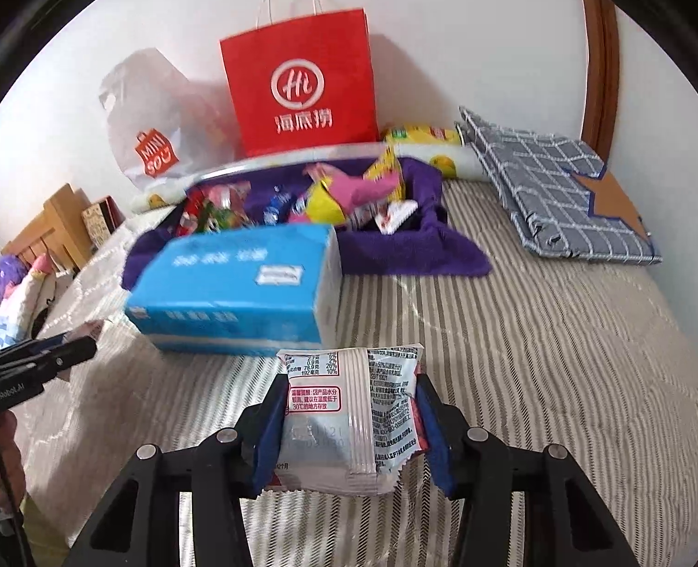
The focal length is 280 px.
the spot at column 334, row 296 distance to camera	7.9 inches.
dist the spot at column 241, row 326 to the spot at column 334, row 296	2.7 inches.
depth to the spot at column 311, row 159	15.2 inches.
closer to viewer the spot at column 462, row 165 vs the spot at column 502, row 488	The spot at column 502, row 488.
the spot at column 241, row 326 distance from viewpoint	6.4 inches.
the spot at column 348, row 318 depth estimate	8.3 inches.
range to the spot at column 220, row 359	7.6 inches.
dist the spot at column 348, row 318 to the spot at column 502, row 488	6.6 inches.
